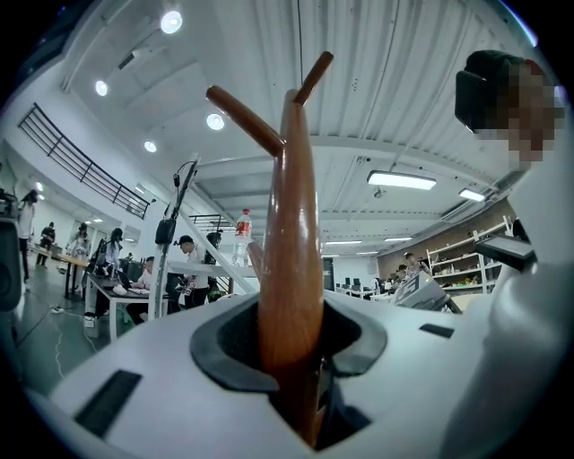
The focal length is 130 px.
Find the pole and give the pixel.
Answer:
(291, 223)

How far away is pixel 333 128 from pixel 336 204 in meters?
1.844

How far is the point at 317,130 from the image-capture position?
133.6 cm

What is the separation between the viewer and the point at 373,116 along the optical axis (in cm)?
108.8

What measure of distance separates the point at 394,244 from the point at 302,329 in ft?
20.786

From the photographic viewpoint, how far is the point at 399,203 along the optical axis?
276.7 centimetres

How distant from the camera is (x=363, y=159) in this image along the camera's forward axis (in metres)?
1.669

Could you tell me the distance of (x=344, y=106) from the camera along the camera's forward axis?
1.035 metres

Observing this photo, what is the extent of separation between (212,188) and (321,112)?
4.314 feet

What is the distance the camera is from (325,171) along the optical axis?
198.8 cm

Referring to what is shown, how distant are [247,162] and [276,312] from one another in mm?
651

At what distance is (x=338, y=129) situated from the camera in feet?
4.268

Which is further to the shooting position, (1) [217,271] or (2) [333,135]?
(2) [333,135]

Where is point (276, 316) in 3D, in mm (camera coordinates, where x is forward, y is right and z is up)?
(70, -5, -51)

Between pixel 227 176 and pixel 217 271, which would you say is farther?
pixel 227 176

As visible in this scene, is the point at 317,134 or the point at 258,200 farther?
the point at 317,134

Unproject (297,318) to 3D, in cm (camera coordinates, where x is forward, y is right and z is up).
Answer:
(6.8, 0.7, -5.2)

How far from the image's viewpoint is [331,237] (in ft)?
14.859
